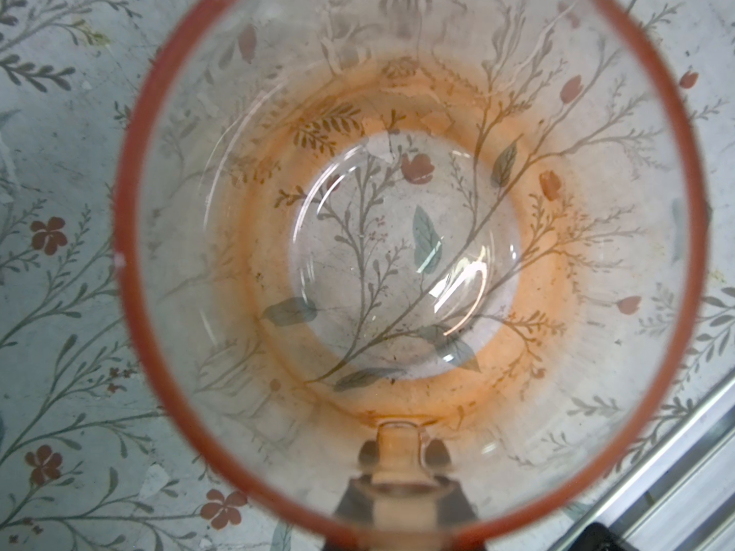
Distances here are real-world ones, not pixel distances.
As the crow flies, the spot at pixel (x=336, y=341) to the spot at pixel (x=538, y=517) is 11.3 cm.
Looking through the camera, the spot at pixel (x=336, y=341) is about 14.1 cm away.
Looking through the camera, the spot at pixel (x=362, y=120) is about 13.2 cm away.
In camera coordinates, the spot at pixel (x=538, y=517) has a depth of 14.3 cm.
